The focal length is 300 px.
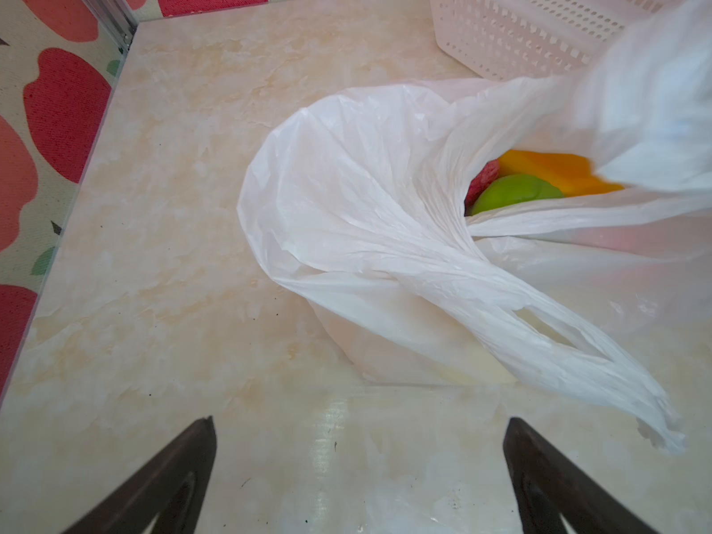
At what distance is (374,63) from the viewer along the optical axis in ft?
1.302

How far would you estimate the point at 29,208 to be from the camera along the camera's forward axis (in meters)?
0.379

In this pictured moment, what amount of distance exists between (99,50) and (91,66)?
40mm

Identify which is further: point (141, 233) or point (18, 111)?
point (18, 111)

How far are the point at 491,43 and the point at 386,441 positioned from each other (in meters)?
0.373

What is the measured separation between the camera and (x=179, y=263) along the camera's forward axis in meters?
0.323

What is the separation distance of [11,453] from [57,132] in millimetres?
376

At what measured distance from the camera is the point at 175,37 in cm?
46.5

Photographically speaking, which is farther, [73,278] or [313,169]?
[73,278]

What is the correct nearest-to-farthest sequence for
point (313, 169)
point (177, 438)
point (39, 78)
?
point (177, 438) → point (313, 169) → point (39, 78)

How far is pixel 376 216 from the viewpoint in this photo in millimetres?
152

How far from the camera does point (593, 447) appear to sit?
0.227 metres

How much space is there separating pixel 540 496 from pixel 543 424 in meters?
0.195

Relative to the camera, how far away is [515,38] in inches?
10.84

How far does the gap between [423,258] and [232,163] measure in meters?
0.308

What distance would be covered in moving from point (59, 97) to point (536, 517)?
25.34 inches

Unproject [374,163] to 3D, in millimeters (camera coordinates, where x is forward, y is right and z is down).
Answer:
(163, 10, -53)

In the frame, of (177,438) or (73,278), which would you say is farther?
(73,278)

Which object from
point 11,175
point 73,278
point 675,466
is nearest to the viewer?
point 675,466

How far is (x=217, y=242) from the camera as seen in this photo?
326 millimetres

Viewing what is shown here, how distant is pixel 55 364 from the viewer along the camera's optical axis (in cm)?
29.9

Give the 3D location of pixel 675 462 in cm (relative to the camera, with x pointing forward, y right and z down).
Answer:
(21.8, 23.3, 13.3)

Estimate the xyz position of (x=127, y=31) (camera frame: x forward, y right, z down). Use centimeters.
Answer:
(51.2, -39.4, -38.0)
